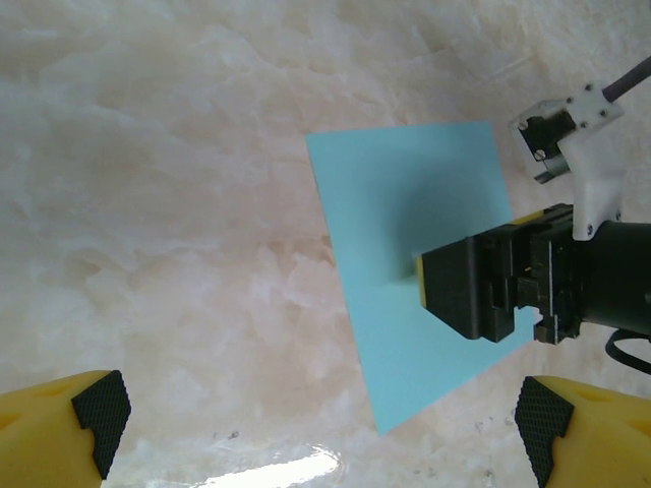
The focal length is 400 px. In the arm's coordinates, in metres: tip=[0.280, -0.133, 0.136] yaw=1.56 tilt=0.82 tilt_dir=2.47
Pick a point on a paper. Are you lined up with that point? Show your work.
Paper: pixel (405, 192)
Where the gripper would land, going straight down: (181, 350)
Error right in the picture ≈ 0.150 m
Error up in the picture ≈ 0.107 m
Picture right, in the arm's axes = (cos(yaw), sin(yaw)) = (cos(1.56), sin(1.56)) = (0.011, 1.000)
Picture up, in the arm's axes = (-sin(yaw), cos(yaw)) = (-1.000, 0.011)
Move = error right × picture right + error up × picture up = 0.150 × (0.011, 1.000) + 0.107 × (-1.000, 0.011) = (-0.105, 0.151) m
Goal = tip + move = (0.280, -0.133) + (-0.105, 0.151) = (0.175, 0.018) m
Distance to move = √((-0.105)² + 0.151²) = 0.184 m
Lined up (within 0.02 m)? 0.184 ≥ 0.02, so no
